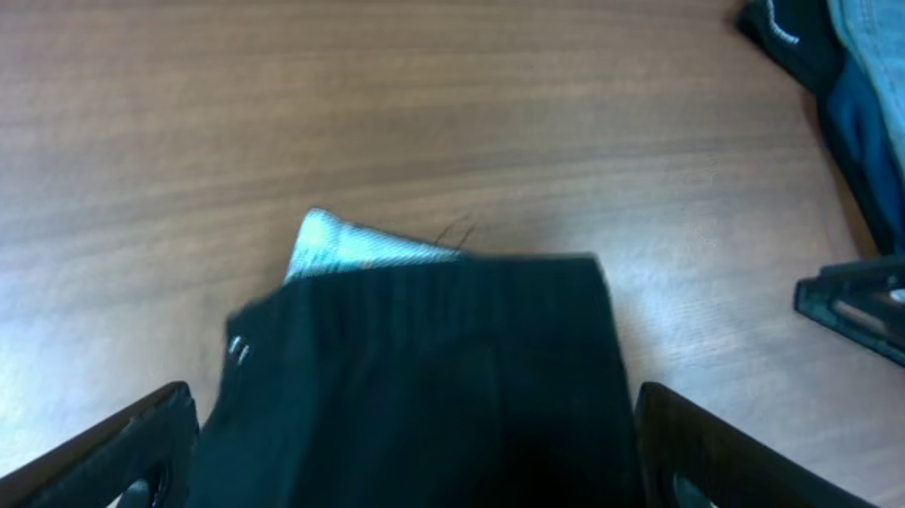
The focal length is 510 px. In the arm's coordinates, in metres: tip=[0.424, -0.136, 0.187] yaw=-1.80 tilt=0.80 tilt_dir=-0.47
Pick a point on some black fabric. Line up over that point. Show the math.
Black fabric: pixel (426, 392)
Going straight down, the gripper lands at: (329, 399)
Error right in the picture ≈ 0.055 m
Error up in the picture ≈ 0.005 m
Picture right, in the arm's axes = (cos(yaw), sin(yaw)) = (cos(-1.80), sin(-1.80)) = (-0.227, -0.974)
Picture up, in the arm's axes = (-sin(yaw), cos(yaw)) = (0.974, -0.227)
Move = error right · picture right + error up · picture up = 0.055 · (-0.227, -0.974) + 0.005 · (0.974, -0.227) = (-0.008, -0.055) m
Target = tip + move = (0.424, -0.136) + (-0.008, -0.055) = (0.416, -0.191) m
Length of the move = √((-0.008)² + (-0.055)²) = 0.056 m
Lined up before the move (within 0.02 m)? 0.056 ≥ 0.02, so no
